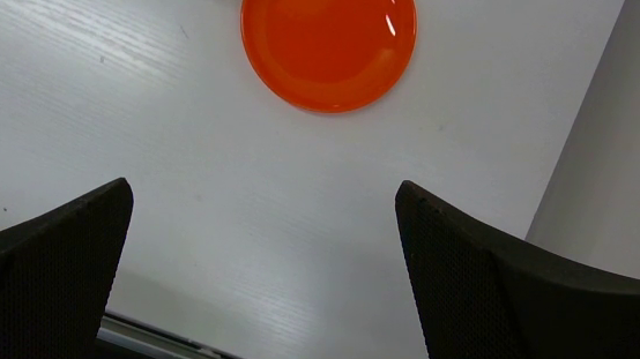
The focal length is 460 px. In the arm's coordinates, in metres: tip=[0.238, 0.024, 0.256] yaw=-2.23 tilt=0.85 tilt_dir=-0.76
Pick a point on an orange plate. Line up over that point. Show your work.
Orange plate: at (328, 6)
Going straight down, the gripper lands at: (243, 146)
Error right in the image ≈ 0.072 m
Error up in the image ≈ 0.119 m
Image right, in the arm's axes = (cos(yaw), sin(yaw)) = (cos(-2.23), sin(-2.23)) = (-0.612, -0.790)
Image up, in the arm's axes = (-sin(yaw), cos(yaw)) = (0.790, -0.612)
Move = error right × image right + error up × image up = 0.072 × (-0.612, -0.790) + 0.119 × (0.790, -0.612) = (0.050, -0.130) m
Goal = tip + move = (0.238, 0.024) + (0.050, -0.130) = (0.288, -0.106) m
Distance to move = √(0.050² + (-0.130)²) = 0.139 m
Lined up before the move (within 0.02 m)? 0.139 ≥ 0.02, so no
